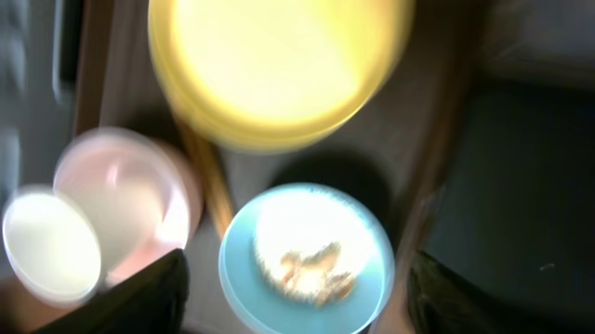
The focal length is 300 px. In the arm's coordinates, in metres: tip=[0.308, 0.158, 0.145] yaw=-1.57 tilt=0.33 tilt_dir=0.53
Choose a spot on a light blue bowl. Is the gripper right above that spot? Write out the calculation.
Light blue bowl: at (273, 314)
Going straight down, the gripper lands at: (328, 181)
Offset right in the image ≈ -0.041 m
Offset up in the image ≈ -0.113 m
Image right, in the arm's axes = (cos(yaw), sin(yaw)) = (cos(-1.57), sin(-1.57)) = (0.001, -1.000)
Image up, in the arm's axes = (-sin(yaw), cos(yaw)) = (1.000, 0.001)
Move = offset right · image right + offset up · image up = -0.041 · (0.001, -1.000) + (-0.113) · (1.000, 0.001) = (-0.113, 0.041) m
Goal = tip + move = (0.308, 0.158) + (-0.113, 0.041) = (0.195, 0.199) m
Distance to move = √((-0.113)² + 0.041²) = 0.120 m
Lined up (within 0.02 m)? 0.120 ≥ 0.02, so no
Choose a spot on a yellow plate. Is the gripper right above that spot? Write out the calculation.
Yellow plate: at (273, 66)
Going straight down, the gripper lands at: (328, 181)
Offset right in the image ≈ -0.044 m
Offset up in the image ≈ 0.090 m
Image right, in the arm's axes = (cos(yaw), sin(yaw)) = (cos(-1.57), sin(-1.57)) = (0.001, -1.000)
Image up, in the arm's axes = (-sin(yaw), cos(yaw)) = (1.000, 0.001)
Move = offset right · image right + offset up · image up = -0.044 · (0.001, -1.000) + 0.090 · (1.000, 0.001) = (0.090, 0.044) m
Goal = tip + move = (0.308, 0.158) + (0.090, 0.044) = (0.398, 0.202) m
Distance to move = √(0.090² + 0.044²) = 0.100 m
Lined up (within 0.02 m)? 0.100 ≥ 0.02, so no
